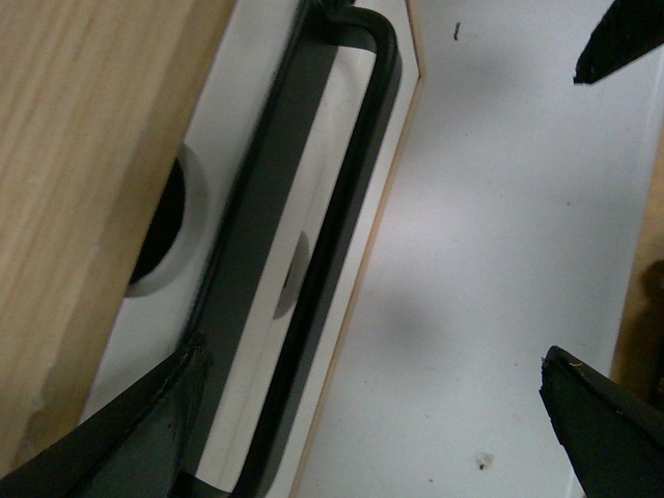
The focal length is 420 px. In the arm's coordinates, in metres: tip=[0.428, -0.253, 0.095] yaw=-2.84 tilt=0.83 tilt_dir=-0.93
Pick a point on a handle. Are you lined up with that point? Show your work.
Handle: pixel (353, 187)
Where the gripper would land, going straight down: (435, 352)
Gap right in the image ≈ -0.008 m
Gap up in the image ≈ 0.046 m
Image right, in the arm's axes = (cos(yaw), sin(yaw)) = (cos(-2.84), sin(-2.84)) = (-0.955, -0.297)
Image up, in the arm's axes = (-sin(yaw), cos(yaw)) = (0.297, -0.955)
Move = gap right × image right + gap up × image up = -0.008 × (-0.955, -0.297) + 0.046 × (0.297, -0.955) = (0.021, -0.042) m
Target = tip + move = (0.428, -0.253) + (0.021, -0.042) = (0.449, -0.295) m
Distance to move = √(0.021² + (-0.042)²) = 0.047 m
Lined up (within 0.02 m)? 0.047 ≥ 0.02, so no
